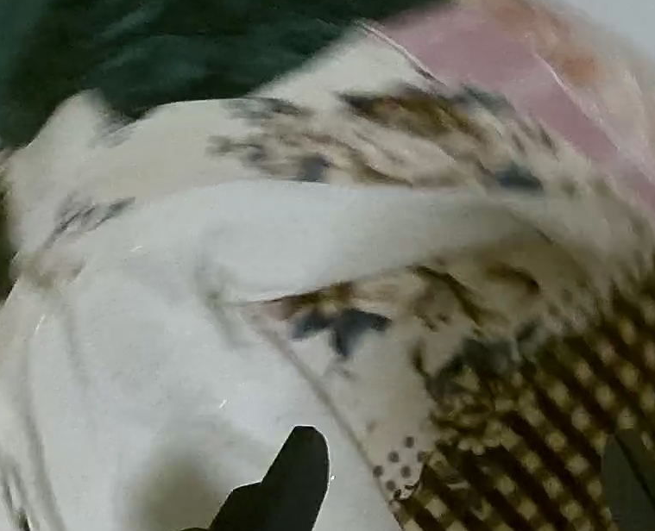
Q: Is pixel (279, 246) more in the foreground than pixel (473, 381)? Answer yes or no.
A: no
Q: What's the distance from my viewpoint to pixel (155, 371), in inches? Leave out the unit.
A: 20.4
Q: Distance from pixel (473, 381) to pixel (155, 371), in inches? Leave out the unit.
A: 12.3
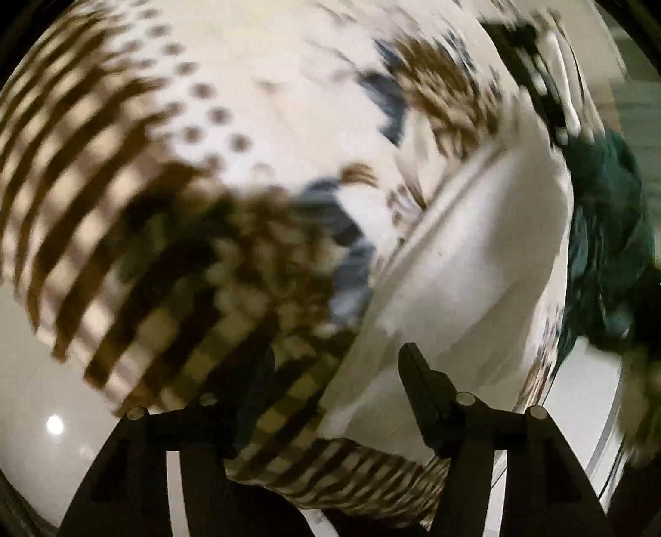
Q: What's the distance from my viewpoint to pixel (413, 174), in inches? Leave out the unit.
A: 7.1
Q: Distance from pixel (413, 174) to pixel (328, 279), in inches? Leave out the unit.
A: 4.0
